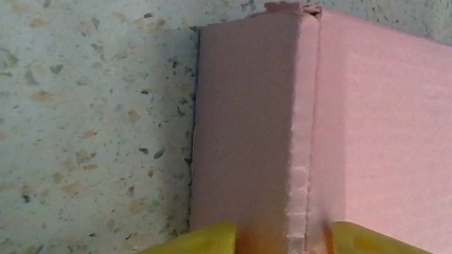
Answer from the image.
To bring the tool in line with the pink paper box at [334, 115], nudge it right.
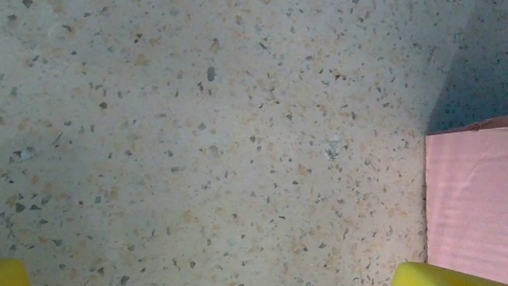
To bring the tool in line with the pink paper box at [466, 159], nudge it right.
